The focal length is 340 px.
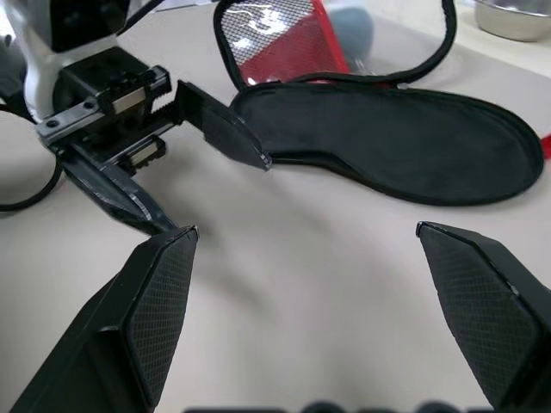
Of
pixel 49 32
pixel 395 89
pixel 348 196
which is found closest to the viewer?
pixel 49 32

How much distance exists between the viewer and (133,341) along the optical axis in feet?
0.20

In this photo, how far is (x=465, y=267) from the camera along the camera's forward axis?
0.264 ft

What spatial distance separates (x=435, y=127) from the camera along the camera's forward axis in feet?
1.05

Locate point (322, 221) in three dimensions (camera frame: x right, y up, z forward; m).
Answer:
(0.037, -0.011, 0.248)

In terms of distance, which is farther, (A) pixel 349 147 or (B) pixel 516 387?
(A) pixel 349 147

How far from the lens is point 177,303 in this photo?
87mm

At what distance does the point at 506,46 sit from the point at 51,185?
631 millimetres

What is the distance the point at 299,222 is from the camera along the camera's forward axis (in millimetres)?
249

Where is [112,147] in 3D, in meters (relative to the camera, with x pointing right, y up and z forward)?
(-0.092, 0.034, 0.197)

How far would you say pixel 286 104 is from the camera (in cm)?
33.9

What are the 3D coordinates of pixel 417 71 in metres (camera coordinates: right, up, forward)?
(0.165, 0.151, 0.381)

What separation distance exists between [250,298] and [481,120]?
0.28m

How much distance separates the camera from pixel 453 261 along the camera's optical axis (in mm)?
86

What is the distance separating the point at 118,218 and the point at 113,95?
64mm

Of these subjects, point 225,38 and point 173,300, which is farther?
point 225,38

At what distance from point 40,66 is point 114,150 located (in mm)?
53

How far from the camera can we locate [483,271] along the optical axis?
72mm

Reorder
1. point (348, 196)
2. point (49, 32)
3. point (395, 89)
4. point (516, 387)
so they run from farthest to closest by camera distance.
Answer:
point (395, 89)
point (348, 196)
point (49, 32)
point (516, 387)

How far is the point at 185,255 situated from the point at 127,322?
3.7cm

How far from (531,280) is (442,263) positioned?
0.083 feet

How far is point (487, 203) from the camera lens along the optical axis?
252 mm
